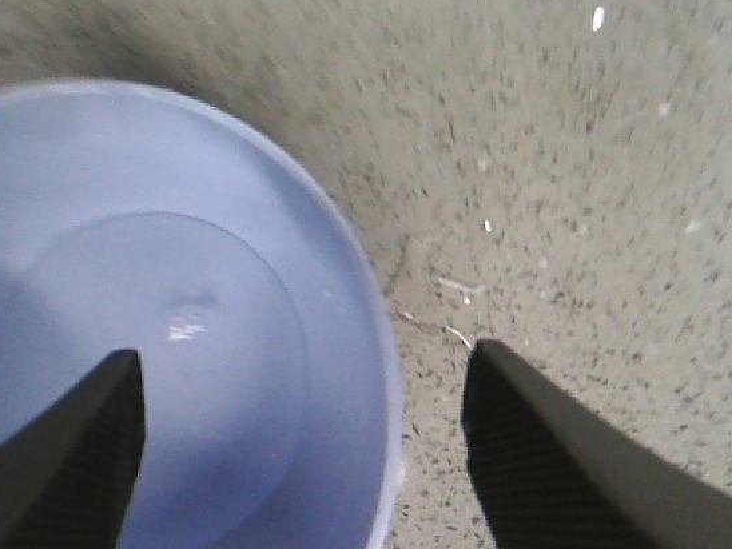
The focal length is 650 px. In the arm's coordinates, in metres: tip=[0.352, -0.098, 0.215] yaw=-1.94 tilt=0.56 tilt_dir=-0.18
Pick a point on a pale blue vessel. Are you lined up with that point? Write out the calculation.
Pale blue vessel: at (78, 349)
Where the gripper would land: (338, 372)
Offset right in the image ≈ -0.084 m
Offset up in the image ≈ 0.008 m
Image right, in the arm's axes = (cos(yaw), sin(yaw)) = (cos(-1.94), sin(-1.94)) = (-0.361, -0.933)
Image up, in the arm's axes = (-sin(yaw), cos(yaw)) = (0.933, -0.361)
Move = offset right * image right + offset up * image up = -0.084 * (-0.361, -0.933) + 0.008 * (0.933, -0.361) = (0.038, 0.075) m
New position = tip + move = (0.352, -0.098) + (0.038, 0.075) = (0.390, -0.023) m
Distance to move = sqrt(0.038^2 + 0.075^2) = 0.084 m
Lined up (within 0.02 m)? 0.084 >= 0.02, so no
